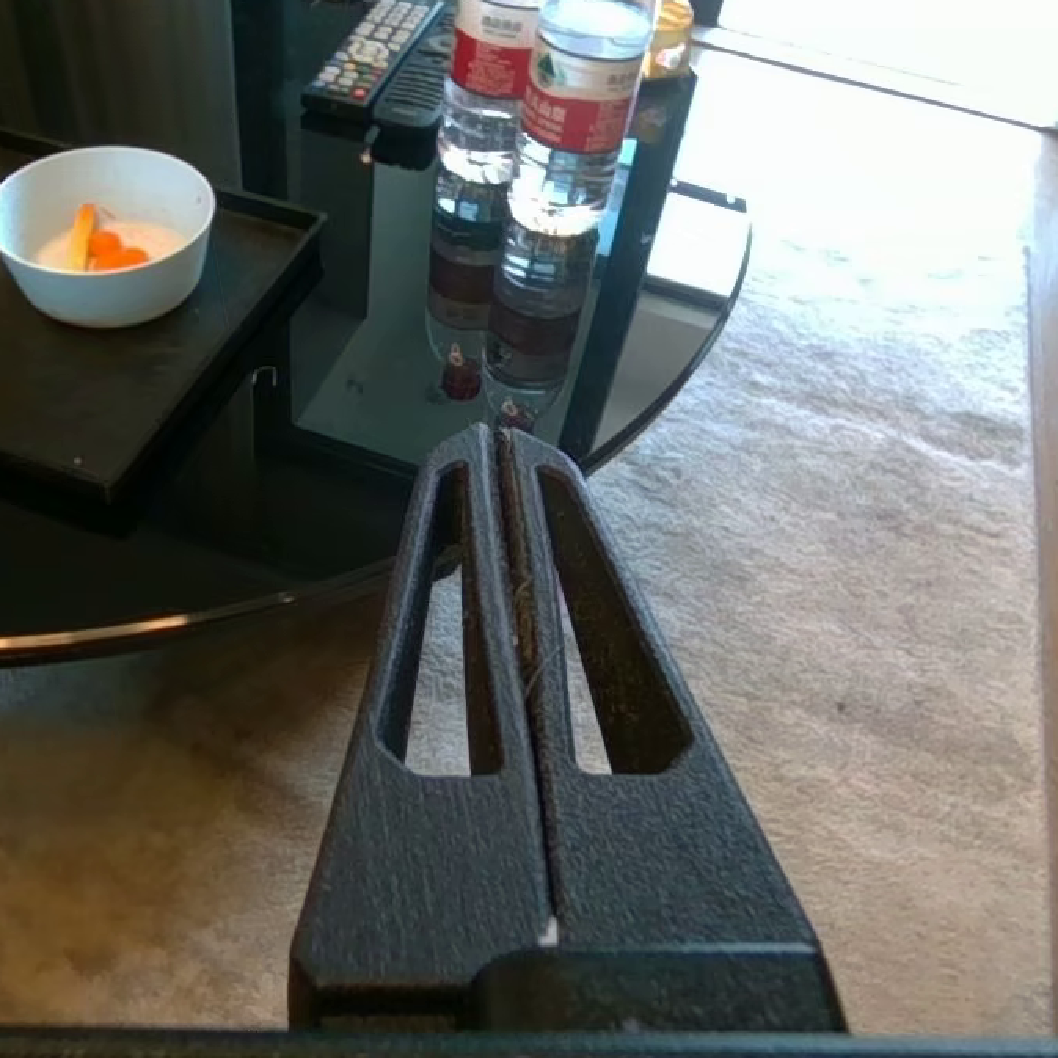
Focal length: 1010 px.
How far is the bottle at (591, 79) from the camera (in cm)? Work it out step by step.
Real size ≈ 6.1 cm
Opposite edges: (532, 65), (636, 90)
Apparent size = √((636 − 532)² + (90 − 65)²) = 107 px
Distance from the camera = focal length × real size ÷ apparent size = 1010 × 6.1 ÷ 107 = 57.6 cm
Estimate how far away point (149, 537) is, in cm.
46.4
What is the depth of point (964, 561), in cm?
107.2
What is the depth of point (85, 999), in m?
0.725
